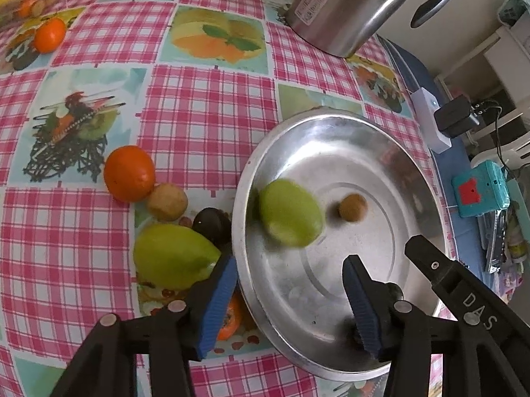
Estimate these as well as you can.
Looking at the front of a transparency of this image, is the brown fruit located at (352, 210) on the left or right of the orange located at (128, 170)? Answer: right
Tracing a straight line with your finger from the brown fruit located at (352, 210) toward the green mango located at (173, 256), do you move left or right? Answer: left
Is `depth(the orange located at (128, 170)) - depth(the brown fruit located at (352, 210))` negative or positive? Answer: negative
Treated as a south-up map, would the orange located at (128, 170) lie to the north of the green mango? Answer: no
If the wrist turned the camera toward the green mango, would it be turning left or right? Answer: left
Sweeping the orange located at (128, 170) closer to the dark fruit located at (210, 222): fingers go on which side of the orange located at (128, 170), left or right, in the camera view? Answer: left
